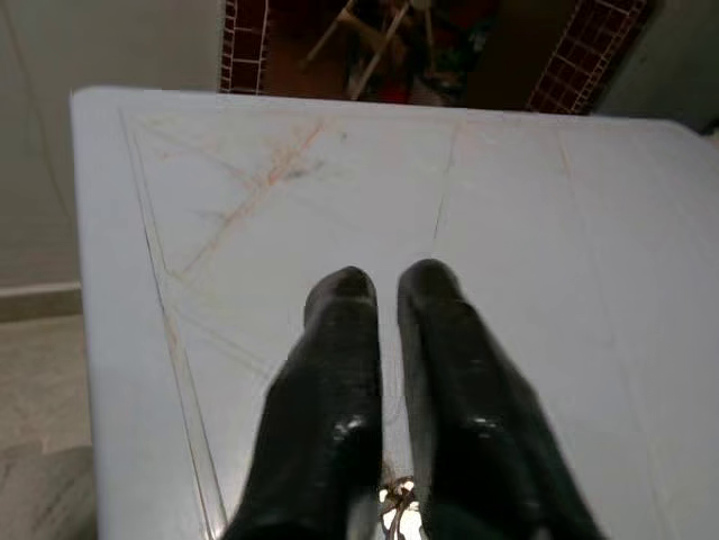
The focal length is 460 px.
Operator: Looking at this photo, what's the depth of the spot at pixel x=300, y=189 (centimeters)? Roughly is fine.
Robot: Depth: 29 centimeters.
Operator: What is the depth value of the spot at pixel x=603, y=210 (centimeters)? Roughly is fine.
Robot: Roughly 38 centimeters from the viewpoint.
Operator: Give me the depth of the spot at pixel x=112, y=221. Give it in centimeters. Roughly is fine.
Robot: It's roughly 23 centimeters from the lens.
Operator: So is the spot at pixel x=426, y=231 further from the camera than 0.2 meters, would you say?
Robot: yep
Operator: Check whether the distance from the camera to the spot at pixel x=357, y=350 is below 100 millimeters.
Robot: yep
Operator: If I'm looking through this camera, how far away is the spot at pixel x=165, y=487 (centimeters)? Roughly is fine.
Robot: Roughly 14 centimeters from the viewpoint.
